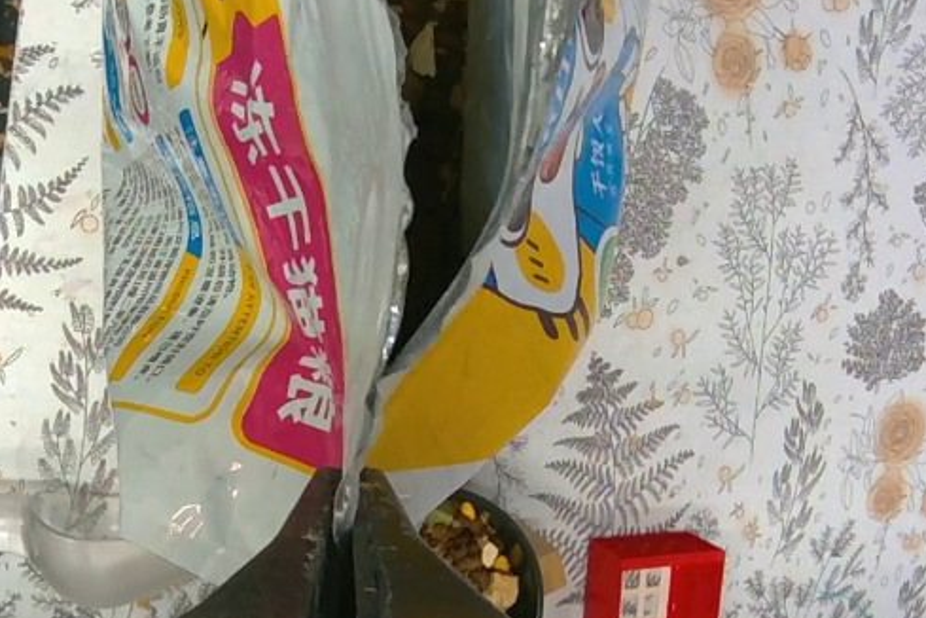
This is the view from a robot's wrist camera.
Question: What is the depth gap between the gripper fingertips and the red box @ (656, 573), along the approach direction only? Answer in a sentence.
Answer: Ignoring sideways offset, the red box is ahead of the fingertips along the tool axis by 0.120 m.

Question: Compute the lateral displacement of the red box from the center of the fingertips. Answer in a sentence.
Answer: To line the gripper up with the red box, it needs to move 0.162 m right.

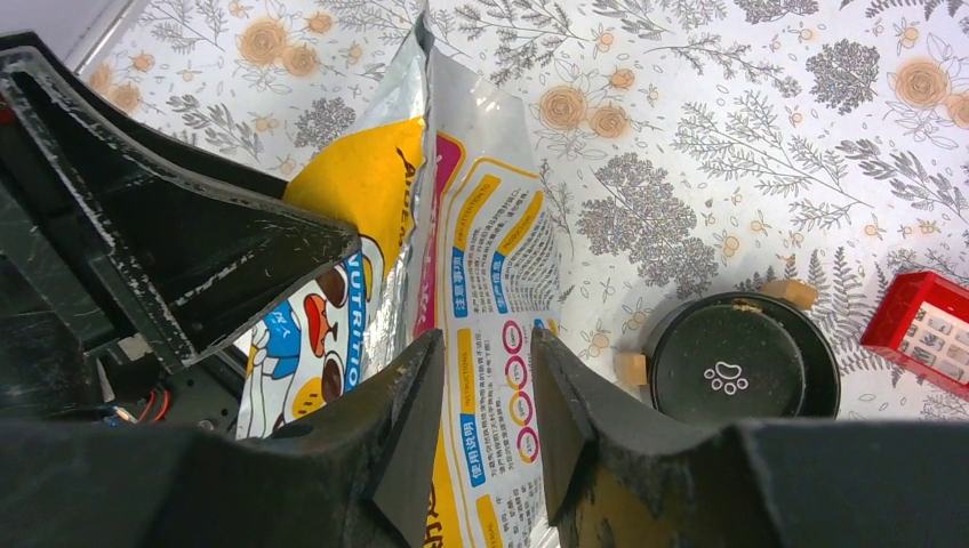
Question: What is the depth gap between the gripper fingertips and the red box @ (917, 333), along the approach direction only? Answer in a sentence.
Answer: Ignoring sideways offset, the red box @ (917, 333) is ahead of the fingertips along the tool axis by 0.120 m.

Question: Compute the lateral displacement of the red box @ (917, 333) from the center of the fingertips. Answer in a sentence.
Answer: To line the gripper up with the red box @ (917, 333), it needs to move 0.319 m right.

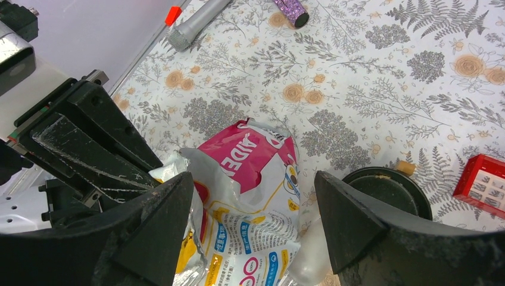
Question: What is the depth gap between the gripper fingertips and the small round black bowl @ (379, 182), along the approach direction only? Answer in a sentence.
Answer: Ignoring sideways offset, the small round black bowl @ (379, 182) is ahead of the fingertips along the tool axis by 0.124 m.

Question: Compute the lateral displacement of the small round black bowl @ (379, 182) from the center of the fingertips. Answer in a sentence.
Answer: To line the gripper up with the small round black bowl @ (379, 182), it needs to move 0.188 m right.

